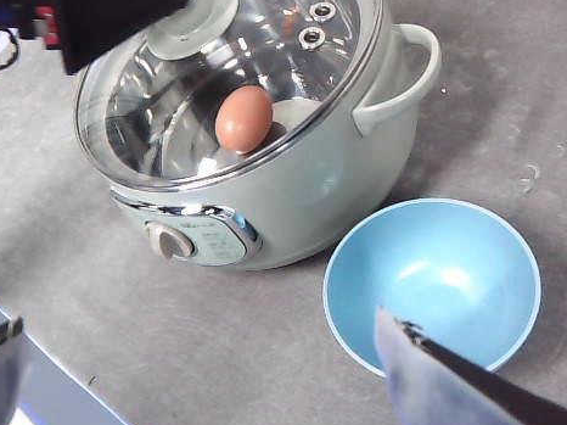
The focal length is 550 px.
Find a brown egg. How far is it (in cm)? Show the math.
Location: (245, 118)
Edges: (231, 153), (259, 85)
Apparent size = sqrt((259 - 231)^2 + (153 - 85)^2) = 74 px
Real size: about 5.9 cm
Distance from the camera = focal length * real size / apparent size = 550 * 5.9 / 74 = 43.9 cm
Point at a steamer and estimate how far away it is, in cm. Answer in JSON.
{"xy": [295, 178], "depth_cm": 33.8}
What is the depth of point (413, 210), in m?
0.35
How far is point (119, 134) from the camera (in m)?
0.43
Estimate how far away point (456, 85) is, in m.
0.45
